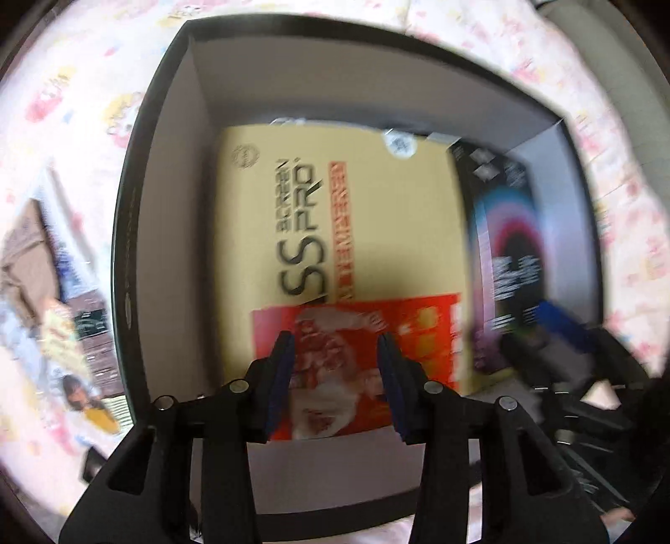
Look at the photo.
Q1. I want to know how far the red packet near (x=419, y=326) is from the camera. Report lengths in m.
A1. 0.167 m

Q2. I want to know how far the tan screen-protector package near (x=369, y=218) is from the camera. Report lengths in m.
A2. 0.172 m

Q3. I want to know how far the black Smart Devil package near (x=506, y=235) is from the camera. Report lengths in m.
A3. 0.173 m

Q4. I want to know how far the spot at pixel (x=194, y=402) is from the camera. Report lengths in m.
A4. 0.073 m

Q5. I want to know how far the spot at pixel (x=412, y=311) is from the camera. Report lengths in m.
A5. 0.168 m

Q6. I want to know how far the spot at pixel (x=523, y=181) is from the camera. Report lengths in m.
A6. 0.182 m

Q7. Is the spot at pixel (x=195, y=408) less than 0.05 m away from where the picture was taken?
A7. Nope

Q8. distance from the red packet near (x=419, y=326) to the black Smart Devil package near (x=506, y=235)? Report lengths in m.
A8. 0.105 m

